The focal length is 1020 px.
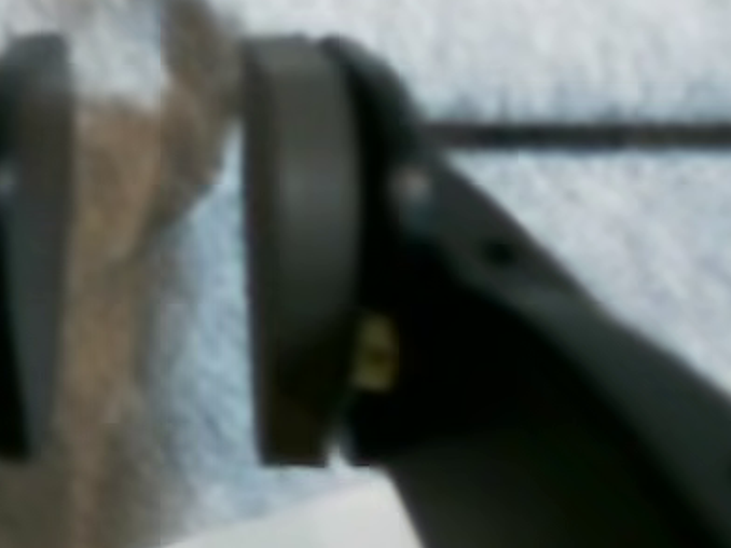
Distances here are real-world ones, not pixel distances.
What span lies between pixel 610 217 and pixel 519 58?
26 mm

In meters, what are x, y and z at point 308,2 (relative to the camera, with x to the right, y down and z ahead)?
(-0.007, -0.033, 0.121)

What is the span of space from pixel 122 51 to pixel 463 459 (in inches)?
2.52

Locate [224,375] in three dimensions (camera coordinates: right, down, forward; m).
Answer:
(-0.018, 0.013, 0.129)

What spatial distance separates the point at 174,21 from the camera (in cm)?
11.9

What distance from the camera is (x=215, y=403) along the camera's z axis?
0.428 feet

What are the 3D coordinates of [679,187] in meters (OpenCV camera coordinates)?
(0.039, -0.012, 0.138)

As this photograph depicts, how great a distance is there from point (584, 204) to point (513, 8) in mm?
27

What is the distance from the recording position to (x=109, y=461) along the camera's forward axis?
131 millimetres

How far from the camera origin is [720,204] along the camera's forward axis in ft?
0.459

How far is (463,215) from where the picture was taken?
0.301 feet

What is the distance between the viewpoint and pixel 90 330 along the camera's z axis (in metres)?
0.124

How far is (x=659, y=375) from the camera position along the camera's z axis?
0.244 ft

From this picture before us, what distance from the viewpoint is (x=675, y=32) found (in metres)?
0.127

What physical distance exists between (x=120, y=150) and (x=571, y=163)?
0.184ft

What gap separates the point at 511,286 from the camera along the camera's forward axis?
82mm
